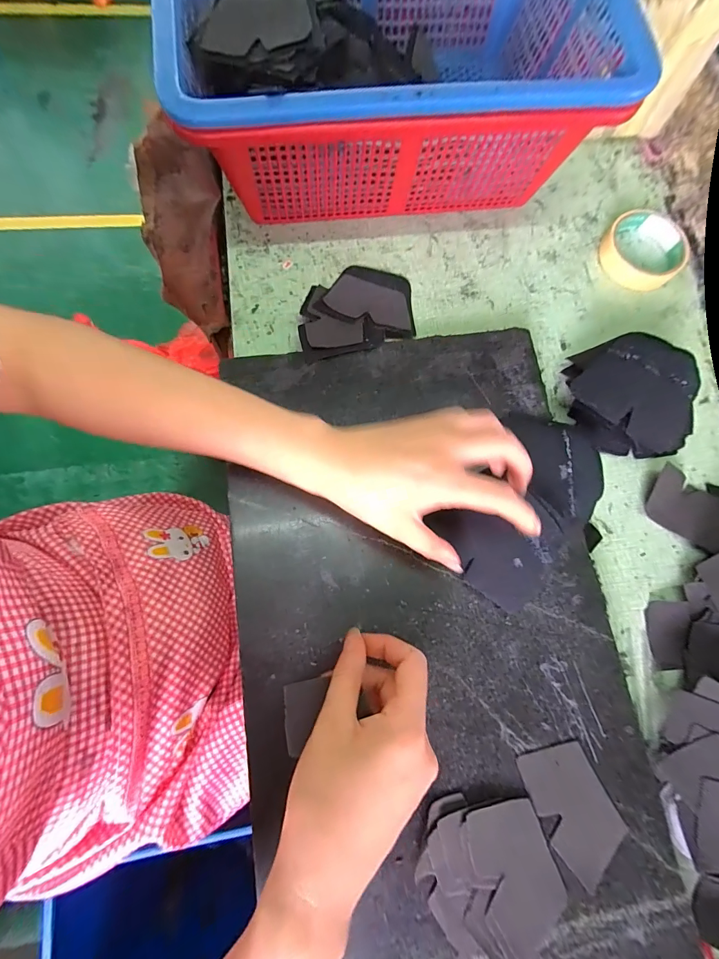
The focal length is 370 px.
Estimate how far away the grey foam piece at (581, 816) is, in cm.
27.6
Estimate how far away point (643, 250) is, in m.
0.403
